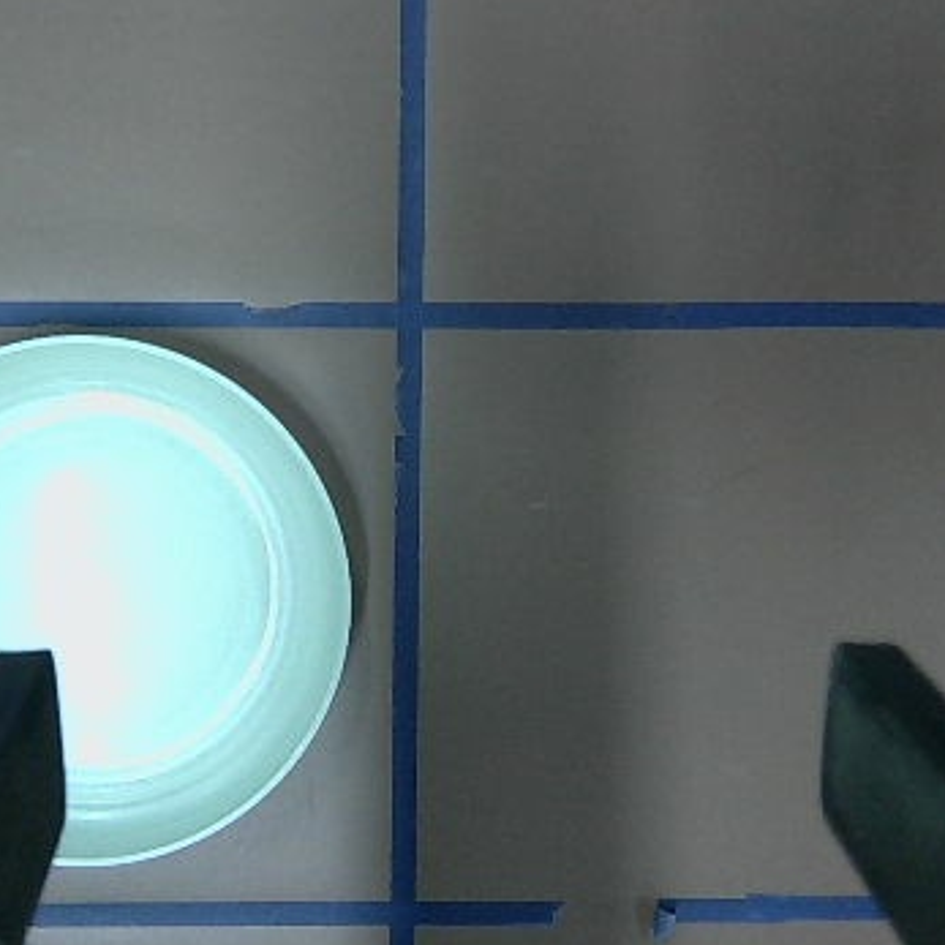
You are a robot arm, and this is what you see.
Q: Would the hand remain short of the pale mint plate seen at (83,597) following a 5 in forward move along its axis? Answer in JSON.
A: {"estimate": true}
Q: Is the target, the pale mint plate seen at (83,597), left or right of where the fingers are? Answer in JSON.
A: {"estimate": "left"}
